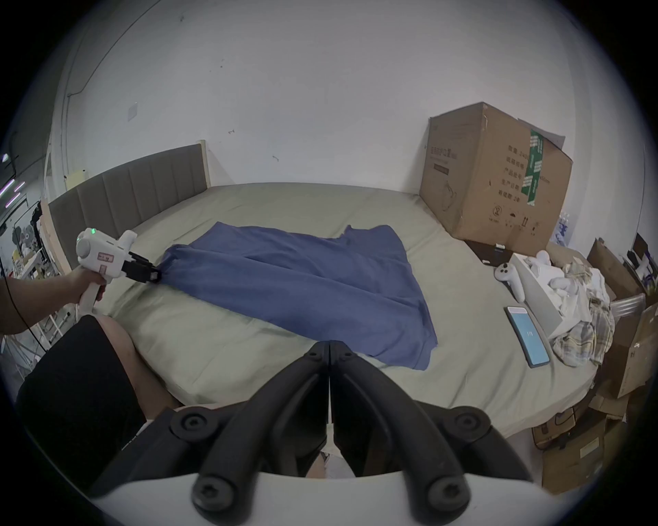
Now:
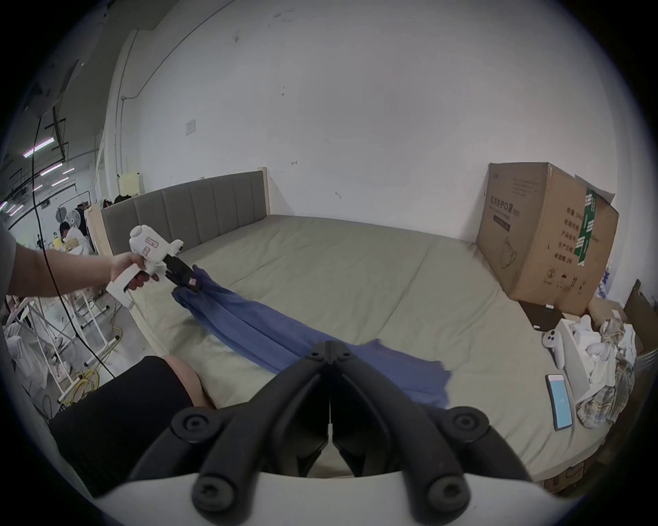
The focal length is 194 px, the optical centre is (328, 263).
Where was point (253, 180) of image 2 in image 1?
[192, 153]
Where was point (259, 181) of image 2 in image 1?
[198, 154]
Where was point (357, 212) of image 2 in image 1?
[296, 173]
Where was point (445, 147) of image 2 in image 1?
[382, 102]
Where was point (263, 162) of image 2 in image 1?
[201, 135]
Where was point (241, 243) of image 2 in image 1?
[178, 214]
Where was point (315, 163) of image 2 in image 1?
[251, 129]
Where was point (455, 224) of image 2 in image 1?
[396, 177]
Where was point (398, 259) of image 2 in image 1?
[331, 208]
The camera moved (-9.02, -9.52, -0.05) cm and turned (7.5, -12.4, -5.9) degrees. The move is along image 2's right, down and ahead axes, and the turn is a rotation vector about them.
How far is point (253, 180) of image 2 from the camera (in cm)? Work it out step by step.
Match in image 1: (192, 153)
Lens distortion: too large to triangulate
Depth: about 125.9 cm
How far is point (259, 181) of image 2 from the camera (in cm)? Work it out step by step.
Match in image 1: (198, 154)
Lens distortion: too large to triangulate
Depth: about 132.6 cm
